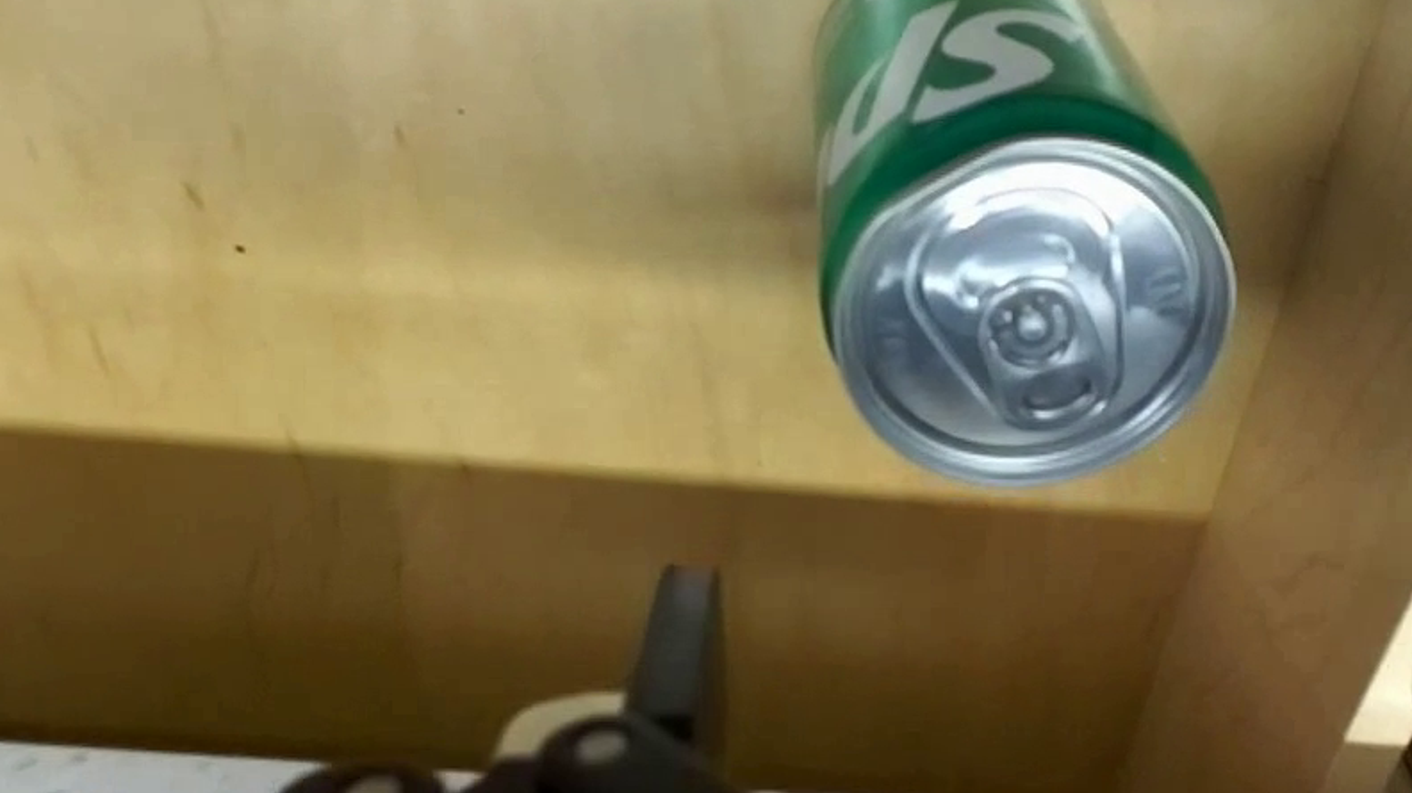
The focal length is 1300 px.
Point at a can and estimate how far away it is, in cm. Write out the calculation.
Pixel: (995, 139)
Edge pixels: (823, 321), (1157, 110)
Apparent span = √((1157 − 823)² + (321 − 110)²) = 395 px
Actual span ≈ 5.2 cm
Depth = focal length × actual span / apparent span = 1300 × 5.2 / 395 = 17.1 cm
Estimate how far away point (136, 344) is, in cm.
29.9
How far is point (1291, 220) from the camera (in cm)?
28.0
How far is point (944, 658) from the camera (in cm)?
35.3
